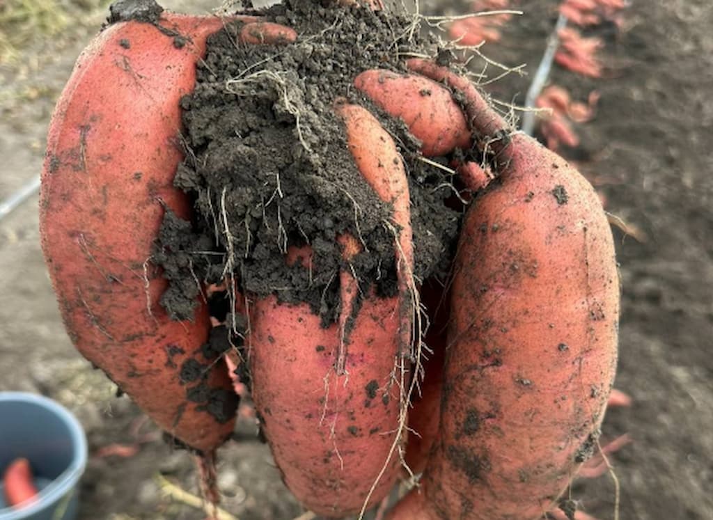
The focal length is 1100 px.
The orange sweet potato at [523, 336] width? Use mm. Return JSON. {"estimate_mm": 82}
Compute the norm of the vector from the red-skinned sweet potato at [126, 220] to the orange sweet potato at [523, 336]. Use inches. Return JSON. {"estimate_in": 7.9}
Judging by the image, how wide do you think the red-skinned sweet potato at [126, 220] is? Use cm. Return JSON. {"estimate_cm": 7.2}
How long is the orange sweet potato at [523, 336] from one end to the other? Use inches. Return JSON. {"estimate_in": 7.3}
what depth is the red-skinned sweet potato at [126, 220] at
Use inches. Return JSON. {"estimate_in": 21.0}
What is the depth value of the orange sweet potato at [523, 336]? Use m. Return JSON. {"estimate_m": 0.535}
